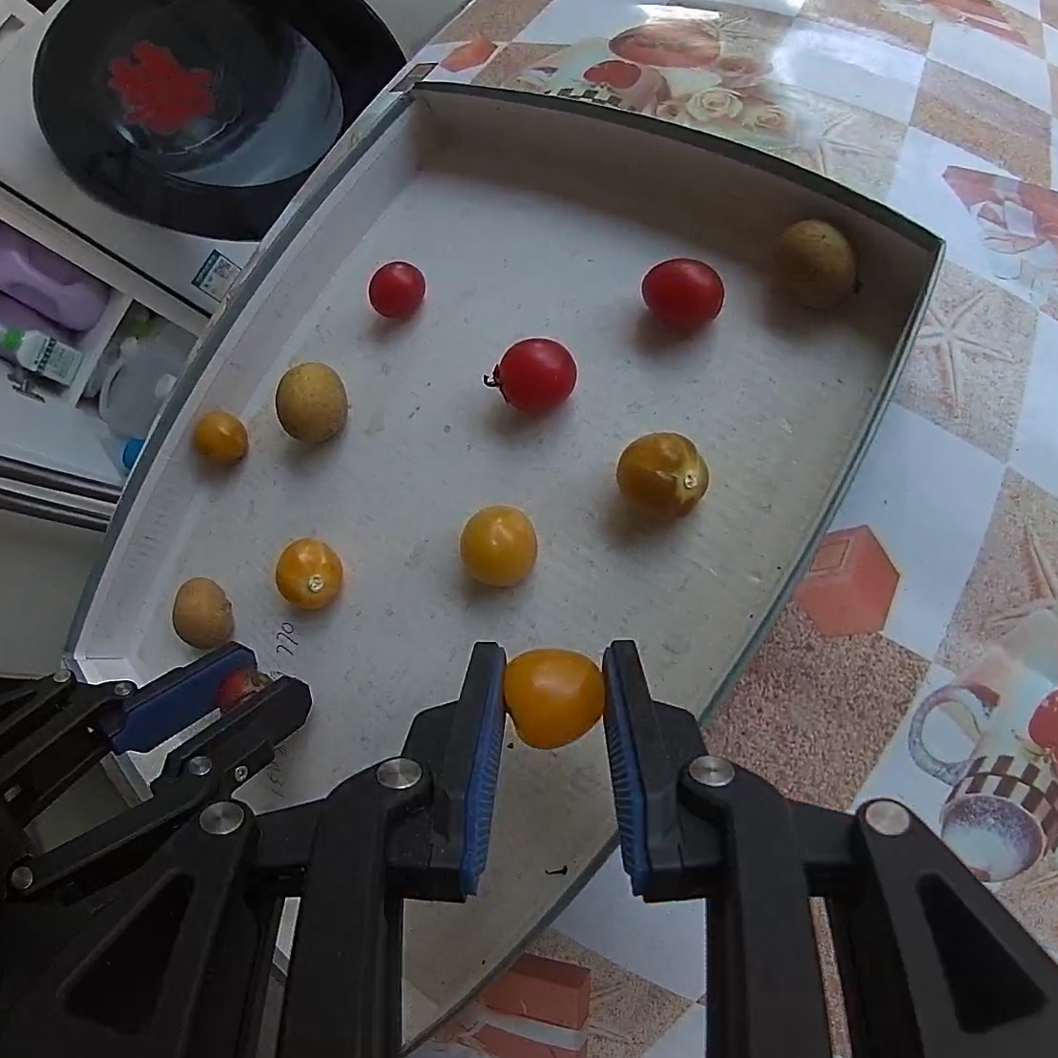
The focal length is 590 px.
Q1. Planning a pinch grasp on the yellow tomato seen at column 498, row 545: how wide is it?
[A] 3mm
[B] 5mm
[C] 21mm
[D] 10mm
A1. C

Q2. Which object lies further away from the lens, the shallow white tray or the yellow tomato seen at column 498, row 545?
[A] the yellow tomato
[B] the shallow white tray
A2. B

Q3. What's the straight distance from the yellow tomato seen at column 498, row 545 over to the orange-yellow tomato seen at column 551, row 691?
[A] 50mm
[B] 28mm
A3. A

